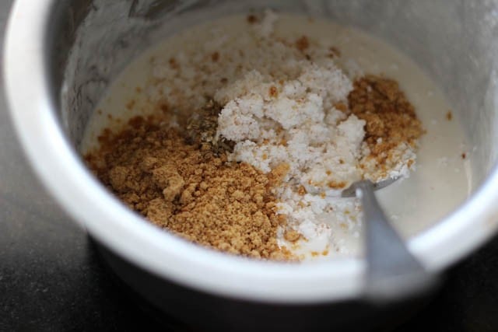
farthest of the spoon at pixel (387, 251) and the brown sugar-like powder at pixel (191, 189) = The brown sugar-like powder.
